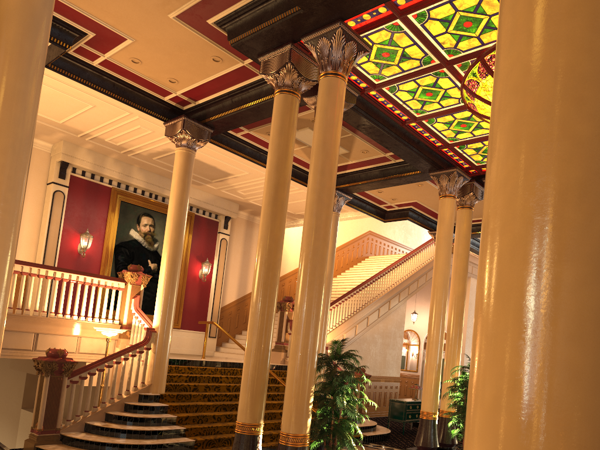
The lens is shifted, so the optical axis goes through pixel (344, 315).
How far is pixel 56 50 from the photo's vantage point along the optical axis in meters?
7.56

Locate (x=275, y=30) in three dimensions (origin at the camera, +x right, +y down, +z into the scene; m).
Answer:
(-0.87, -3.61, 6.46)

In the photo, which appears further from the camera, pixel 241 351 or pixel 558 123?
pixel 241 351

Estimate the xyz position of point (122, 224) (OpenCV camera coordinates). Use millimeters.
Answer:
(-5777, -2421, 13458)

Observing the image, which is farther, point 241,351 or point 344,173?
point 241,351

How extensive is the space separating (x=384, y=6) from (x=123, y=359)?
21.5ft

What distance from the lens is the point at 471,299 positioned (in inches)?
860

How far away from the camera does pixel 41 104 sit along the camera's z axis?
10108 millimetres

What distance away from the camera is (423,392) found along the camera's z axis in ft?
34.0

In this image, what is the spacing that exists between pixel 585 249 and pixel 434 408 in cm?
960

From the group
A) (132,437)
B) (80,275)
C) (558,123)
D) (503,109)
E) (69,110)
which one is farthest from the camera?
(69,110)

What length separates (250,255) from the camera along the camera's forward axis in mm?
17192

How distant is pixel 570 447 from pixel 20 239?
44.7ft

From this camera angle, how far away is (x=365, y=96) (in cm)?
838

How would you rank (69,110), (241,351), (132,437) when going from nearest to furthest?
(132,437) → (69,110) → (241,351)

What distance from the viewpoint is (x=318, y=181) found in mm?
6247

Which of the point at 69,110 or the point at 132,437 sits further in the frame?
the point at 69,110

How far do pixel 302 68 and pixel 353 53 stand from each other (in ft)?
2.56

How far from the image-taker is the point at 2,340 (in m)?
3.68

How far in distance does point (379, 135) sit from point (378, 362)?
349 inches

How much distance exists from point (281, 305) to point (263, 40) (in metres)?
7.31

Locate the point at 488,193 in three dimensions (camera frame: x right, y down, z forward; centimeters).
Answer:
(33, -27, 113)

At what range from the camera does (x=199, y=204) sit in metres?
14.9
